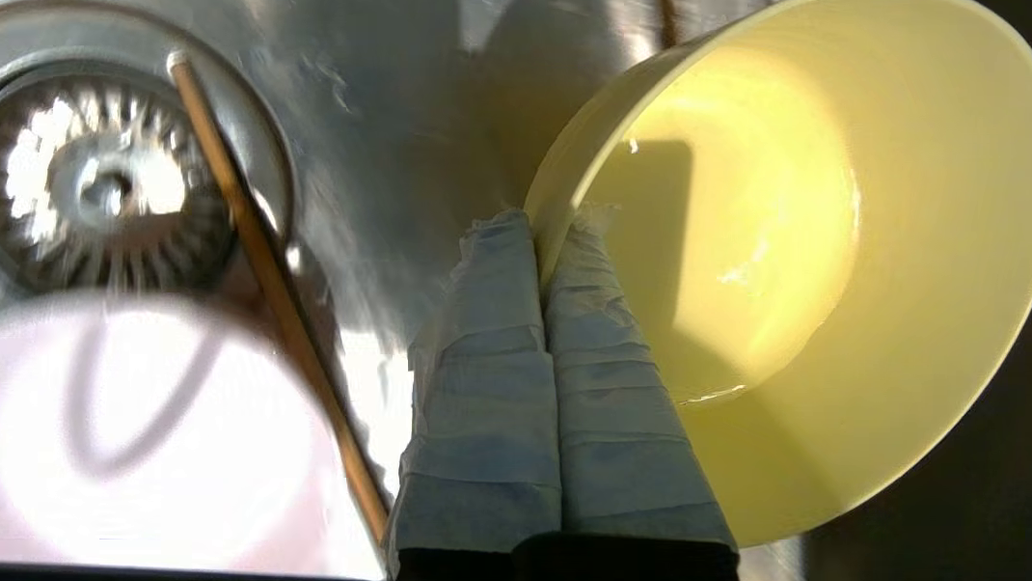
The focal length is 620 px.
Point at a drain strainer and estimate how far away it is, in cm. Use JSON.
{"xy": [95, 203], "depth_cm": 19.5}
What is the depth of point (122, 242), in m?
0.20
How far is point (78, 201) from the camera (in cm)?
19.3
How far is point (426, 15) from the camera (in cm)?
19.2
